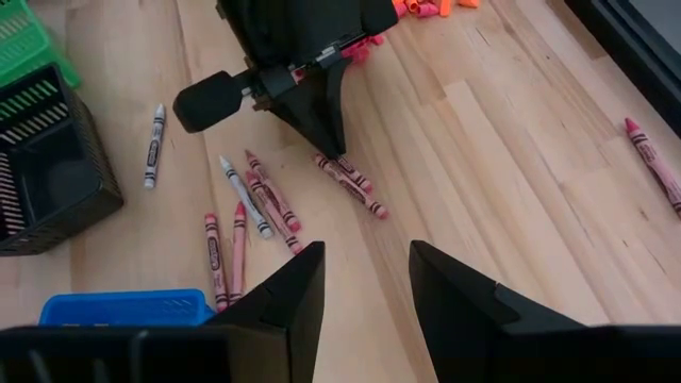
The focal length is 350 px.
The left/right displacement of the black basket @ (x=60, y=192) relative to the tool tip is 28 centimetres left.
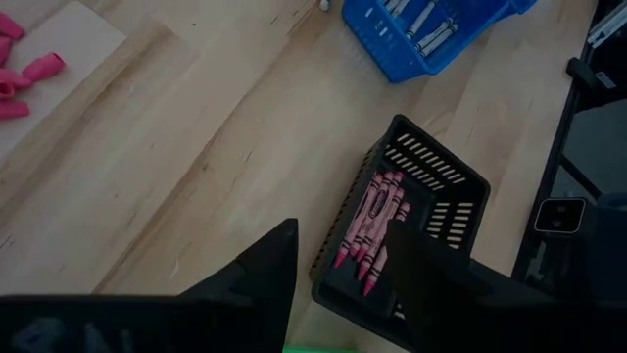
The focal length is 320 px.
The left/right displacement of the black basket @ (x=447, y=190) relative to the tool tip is 11 centimetres right.
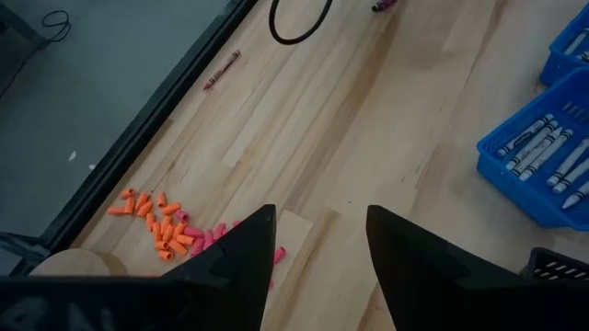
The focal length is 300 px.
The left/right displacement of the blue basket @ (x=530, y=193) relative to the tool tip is 21 centimetres right.
